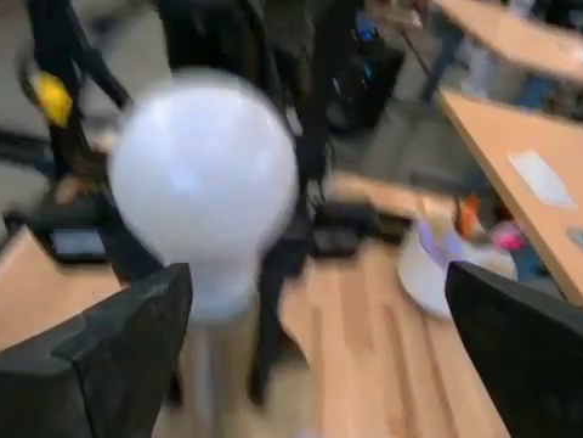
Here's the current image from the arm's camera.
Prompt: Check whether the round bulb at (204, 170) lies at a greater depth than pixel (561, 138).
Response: no

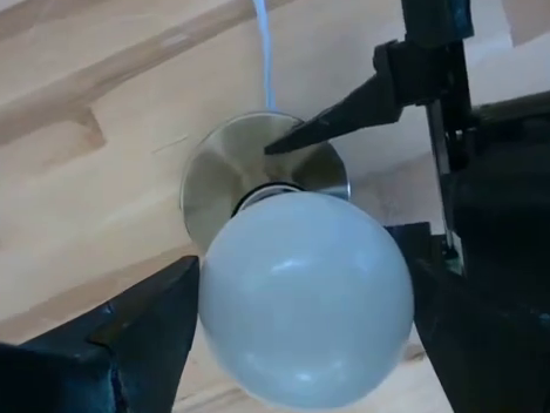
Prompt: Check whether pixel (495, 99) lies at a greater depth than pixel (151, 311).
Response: yes

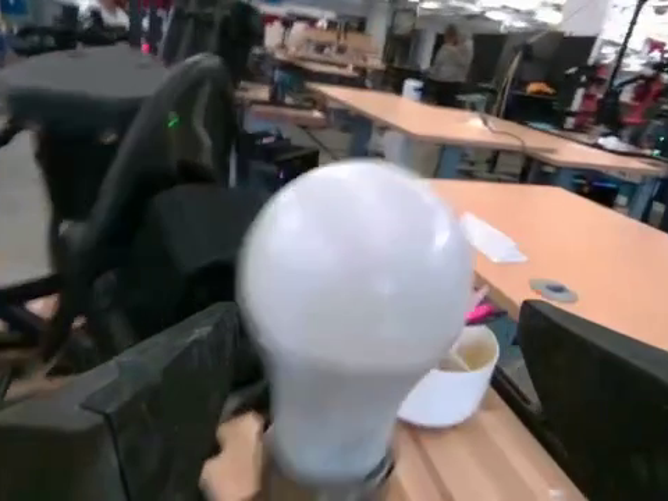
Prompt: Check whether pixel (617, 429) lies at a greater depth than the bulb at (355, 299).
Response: no

